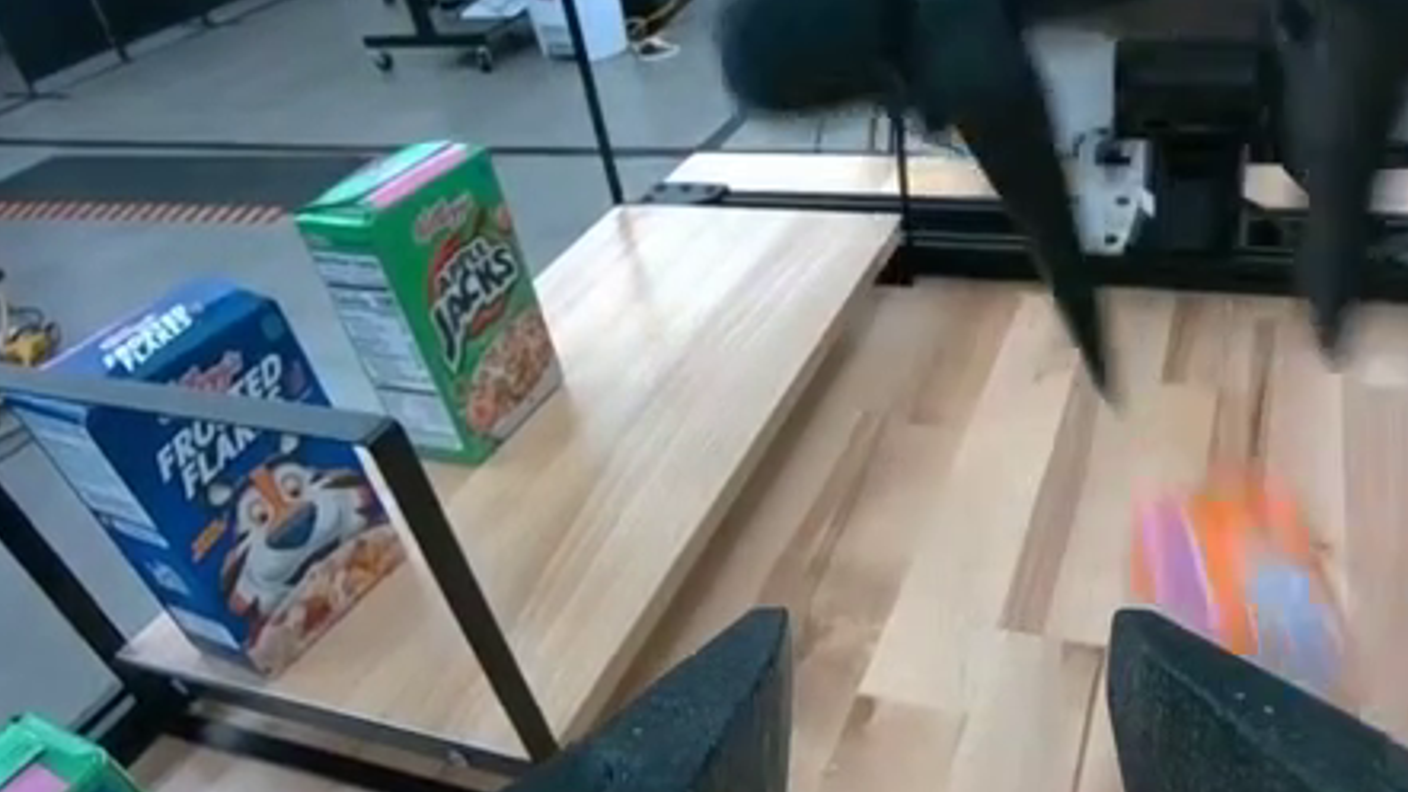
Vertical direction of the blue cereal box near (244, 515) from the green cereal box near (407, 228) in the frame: down
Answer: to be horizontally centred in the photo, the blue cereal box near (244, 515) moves right.
